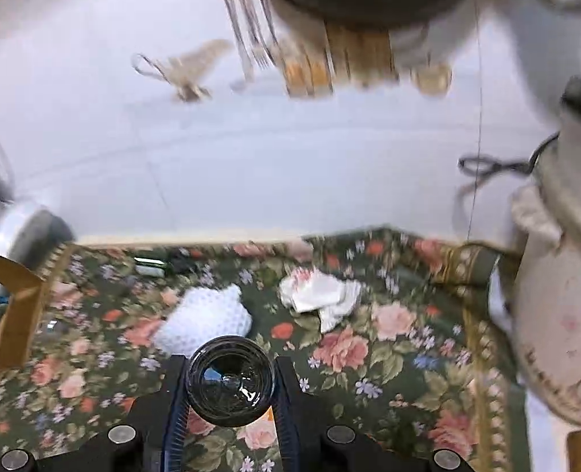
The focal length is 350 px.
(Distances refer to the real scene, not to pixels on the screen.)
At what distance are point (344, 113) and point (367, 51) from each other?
0.257 feet

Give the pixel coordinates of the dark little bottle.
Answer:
[230, 381]

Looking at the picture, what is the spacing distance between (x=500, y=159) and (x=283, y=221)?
0.991ft

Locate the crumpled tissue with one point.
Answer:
(319, 295)

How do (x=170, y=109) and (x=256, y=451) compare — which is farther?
(x=170, y=109)

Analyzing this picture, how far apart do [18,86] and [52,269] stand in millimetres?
323

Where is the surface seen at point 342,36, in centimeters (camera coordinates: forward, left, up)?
(33.0, -6.2, 21.0)

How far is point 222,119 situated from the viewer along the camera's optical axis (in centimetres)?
41.2

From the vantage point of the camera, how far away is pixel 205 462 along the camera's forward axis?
28.0cm

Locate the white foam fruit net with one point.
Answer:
(207, 318)

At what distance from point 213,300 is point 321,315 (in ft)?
0.406

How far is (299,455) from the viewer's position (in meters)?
0.070

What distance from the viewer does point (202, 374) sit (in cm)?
11.1

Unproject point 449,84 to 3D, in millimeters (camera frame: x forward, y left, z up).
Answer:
(334, -179, 167)

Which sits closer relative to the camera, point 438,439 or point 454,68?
point 438,439

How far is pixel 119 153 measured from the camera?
46.2 centimetres

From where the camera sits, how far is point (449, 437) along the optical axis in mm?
272

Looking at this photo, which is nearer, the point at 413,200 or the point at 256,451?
the point at 256,451

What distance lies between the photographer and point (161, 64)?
0.375m

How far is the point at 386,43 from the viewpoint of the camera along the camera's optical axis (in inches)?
12.78
